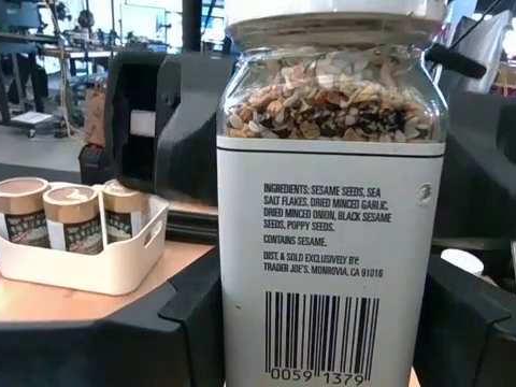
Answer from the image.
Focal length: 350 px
To get the white tray at (x=109, y=273) to the white-lidded spice jar at (x=70, y=202), which way does it have to go in the frame: down or up?
up

To be centred horizontally in the shot, must the white-lidded spice jar at (x=70, y=202) move to the right or to the left?
right

